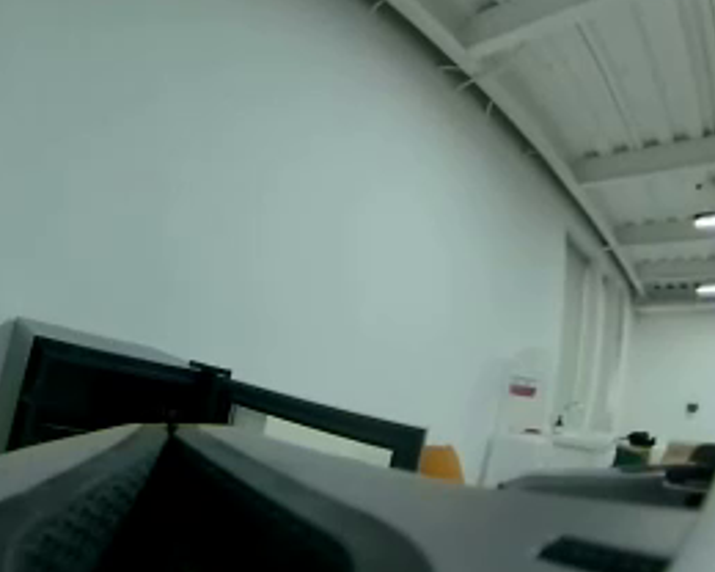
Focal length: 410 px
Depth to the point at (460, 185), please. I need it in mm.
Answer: Around 2346 millimetres.
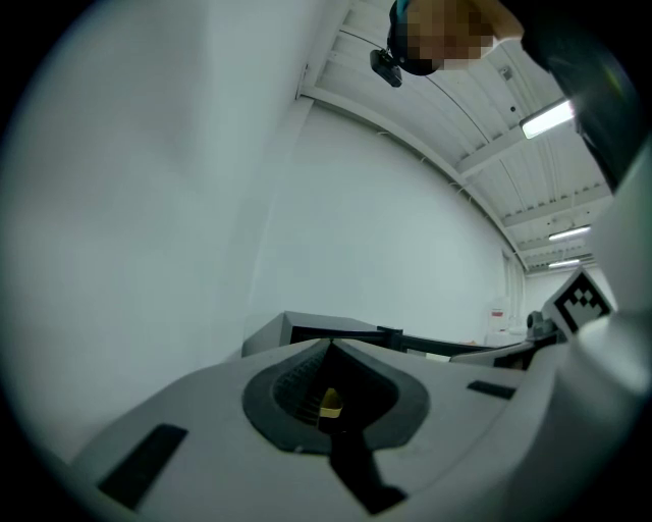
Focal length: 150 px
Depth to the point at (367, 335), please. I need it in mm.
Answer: Around 493 millimetres.
